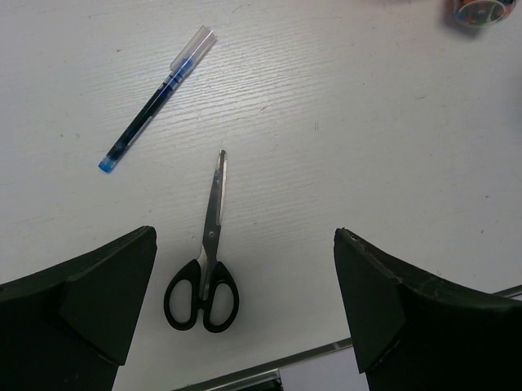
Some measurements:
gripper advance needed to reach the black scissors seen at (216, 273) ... 0.04 meters
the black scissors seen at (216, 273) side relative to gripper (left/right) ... left
